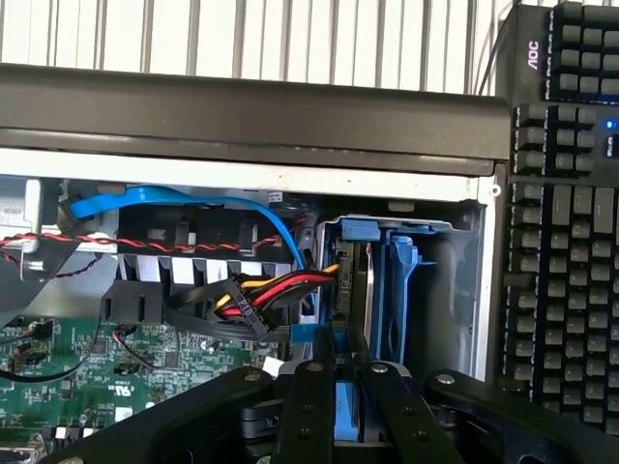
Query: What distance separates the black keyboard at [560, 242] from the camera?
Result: 299 millimeters
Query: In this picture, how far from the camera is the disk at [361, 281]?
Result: 178 millimeters
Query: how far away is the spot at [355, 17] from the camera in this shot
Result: 335 millimeters
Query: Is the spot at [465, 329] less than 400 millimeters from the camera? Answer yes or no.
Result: Yes
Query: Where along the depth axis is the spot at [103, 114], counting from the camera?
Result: 154 millimeters
